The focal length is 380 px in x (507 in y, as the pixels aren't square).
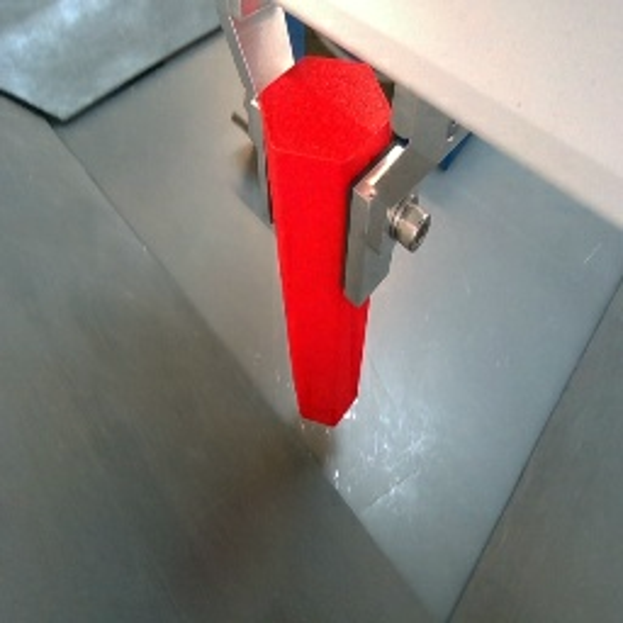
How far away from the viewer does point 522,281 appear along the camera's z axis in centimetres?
32.2

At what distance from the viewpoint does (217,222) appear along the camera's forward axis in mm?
349

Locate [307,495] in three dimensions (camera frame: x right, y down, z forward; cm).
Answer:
(0.2, 8.2, 22.4)

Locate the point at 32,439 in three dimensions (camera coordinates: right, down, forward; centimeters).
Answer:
(-11.4, 4.0, 15.8)

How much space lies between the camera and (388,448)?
0.865 feet

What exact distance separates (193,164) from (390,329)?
23.0 centimetres

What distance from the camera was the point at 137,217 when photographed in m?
0.350

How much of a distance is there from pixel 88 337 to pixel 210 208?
0.167m

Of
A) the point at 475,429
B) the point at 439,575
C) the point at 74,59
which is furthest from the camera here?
the point at 74,59

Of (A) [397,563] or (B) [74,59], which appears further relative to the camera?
(B) [74,59]

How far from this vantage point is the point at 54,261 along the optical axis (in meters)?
0.244

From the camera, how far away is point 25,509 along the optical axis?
138 millimetres

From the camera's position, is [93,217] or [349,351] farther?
[93,217]

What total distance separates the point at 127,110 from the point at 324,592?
409mm

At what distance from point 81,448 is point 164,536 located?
1.87 inches

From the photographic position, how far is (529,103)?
0.204ft

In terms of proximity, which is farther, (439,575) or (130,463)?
(439,575)

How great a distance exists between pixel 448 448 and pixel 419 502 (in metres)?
0.037

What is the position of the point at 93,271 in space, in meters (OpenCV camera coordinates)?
(-0.145, -0.021, 0.260)

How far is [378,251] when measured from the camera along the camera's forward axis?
0.391ft

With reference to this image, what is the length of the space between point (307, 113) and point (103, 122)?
1.245 feet

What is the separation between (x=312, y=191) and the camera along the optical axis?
0.371 ft

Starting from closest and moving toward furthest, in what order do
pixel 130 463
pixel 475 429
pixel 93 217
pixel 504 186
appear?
pixel 130 463 → pixel 475 429 → pixel 93 217 → pixel 504 186
